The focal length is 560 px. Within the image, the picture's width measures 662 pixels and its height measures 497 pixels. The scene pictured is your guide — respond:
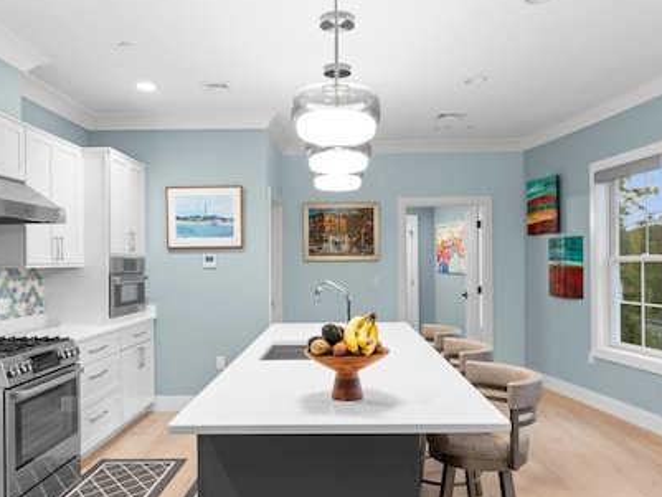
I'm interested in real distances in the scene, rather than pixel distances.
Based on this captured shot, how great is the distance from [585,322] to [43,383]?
4454 millimetres

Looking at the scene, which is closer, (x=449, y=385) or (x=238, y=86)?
(x=449, y=385)

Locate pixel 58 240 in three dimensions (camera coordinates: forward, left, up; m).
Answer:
(3.87, 1.86, 0.05)

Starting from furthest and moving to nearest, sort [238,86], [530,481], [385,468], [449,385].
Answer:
1. [238,86]
2. [530,481]
3. [449,385]
4. [385,468]

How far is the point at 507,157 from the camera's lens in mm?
6275

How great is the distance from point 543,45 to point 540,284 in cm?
298

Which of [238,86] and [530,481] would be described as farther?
[238,86]

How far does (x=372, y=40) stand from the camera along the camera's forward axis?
3.48 m

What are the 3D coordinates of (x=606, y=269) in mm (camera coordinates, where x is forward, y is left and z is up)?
(4997, -2461, -197)

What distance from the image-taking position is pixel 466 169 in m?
6.27

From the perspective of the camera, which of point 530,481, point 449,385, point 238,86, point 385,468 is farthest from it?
point 238,86

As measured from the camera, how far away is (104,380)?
3.93 metres

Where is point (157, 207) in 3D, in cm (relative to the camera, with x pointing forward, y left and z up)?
(509, 155, 36)

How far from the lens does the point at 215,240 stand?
5040 mm

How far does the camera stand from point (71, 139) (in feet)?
15.9

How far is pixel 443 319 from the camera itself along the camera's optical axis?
331 inches

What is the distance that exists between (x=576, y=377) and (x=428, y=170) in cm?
263

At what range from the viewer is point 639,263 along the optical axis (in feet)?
15.3

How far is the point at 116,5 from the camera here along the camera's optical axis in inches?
119

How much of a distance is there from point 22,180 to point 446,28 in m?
2.66

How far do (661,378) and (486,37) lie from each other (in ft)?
9.31

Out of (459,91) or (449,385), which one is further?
(459,91)

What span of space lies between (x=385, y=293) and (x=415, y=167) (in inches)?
56.2
